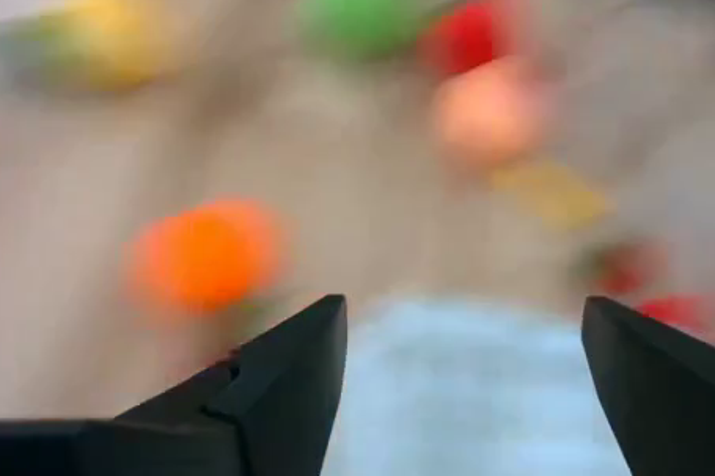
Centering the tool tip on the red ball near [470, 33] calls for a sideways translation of 2.2 cm to the right.
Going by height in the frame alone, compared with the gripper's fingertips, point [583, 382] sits lower.
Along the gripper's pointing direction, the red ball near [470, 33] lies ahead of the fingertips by 26.5 cm.
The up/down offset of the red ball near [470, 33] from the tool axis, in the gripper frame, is 6.2 cm up.
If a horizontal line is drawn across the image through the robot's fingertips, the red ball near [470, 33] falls above it.
